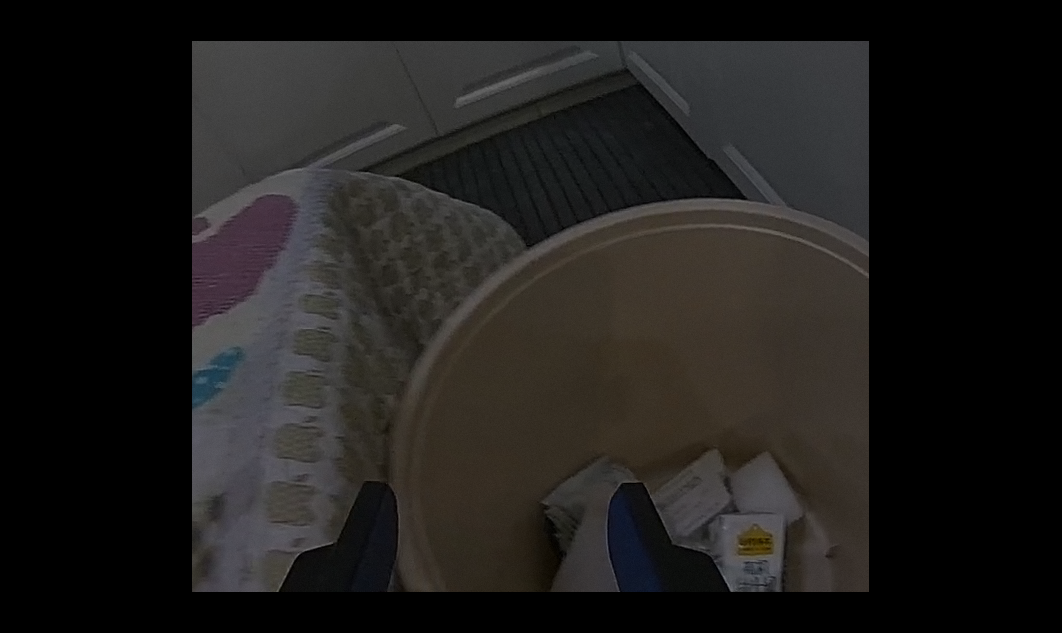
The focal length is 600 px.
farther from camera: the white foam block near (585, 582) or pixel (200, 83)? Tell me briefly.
The farther one is pixel (200, 83).
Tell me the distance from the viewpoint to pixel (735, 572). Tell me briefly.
35.4 cm from the camera.
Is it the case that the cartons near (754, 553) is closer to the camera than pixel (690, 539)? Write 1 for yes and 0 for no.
1
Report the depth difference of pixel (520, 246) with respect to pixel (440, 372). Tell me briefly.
About 26.5 cm further away.
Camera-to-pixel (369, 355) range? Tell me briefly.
It's about 26.9 cm away.
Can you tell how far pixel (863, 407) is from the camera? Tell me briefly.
Its depth is about 30.4 cm.
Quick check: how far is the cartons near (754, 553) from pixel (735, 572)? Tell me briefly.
Roughly 1.9 cm in a straight line.
